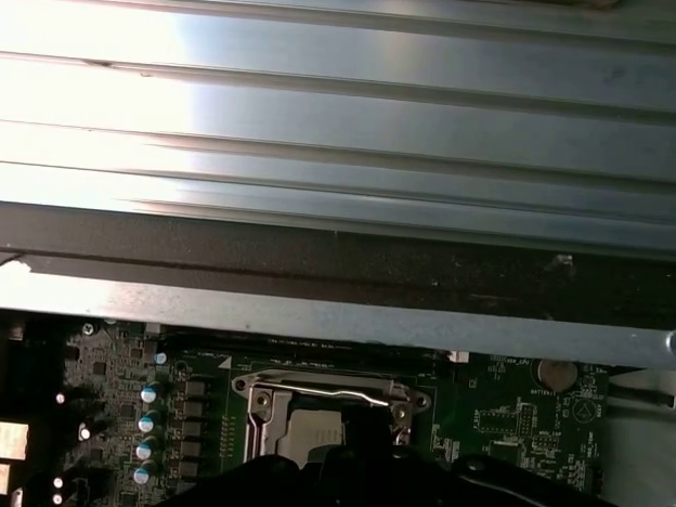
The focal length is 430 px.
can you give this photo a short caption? green circuit board below a ridged metal bar
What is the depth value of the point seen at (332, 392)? 21.7 cm.
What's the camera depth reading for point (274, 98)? 24.6 cm.
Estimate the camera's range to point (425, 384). 22.0 cm.
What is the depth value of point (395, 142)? 24.5 cm.
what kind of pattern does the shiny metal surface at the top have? long parallel ridges running across it
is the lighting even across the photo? no, there's a bright glare at the upper left while the bottom is quite dark.
